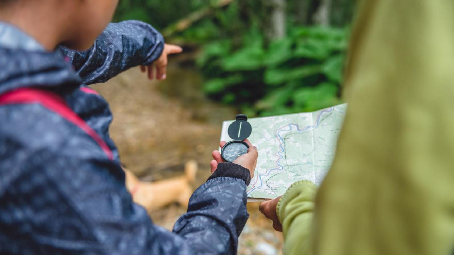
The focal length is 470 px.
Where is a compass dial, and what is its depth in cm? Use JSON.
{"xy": [234, 150], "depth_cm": 95.4}
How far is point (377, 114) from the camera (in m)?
0.557
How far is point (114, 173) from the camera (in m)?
0.669
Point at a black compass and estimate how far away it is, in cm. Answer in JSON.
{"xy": [238, 139], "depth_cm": 100.1}
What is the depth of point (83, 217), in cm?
61.7
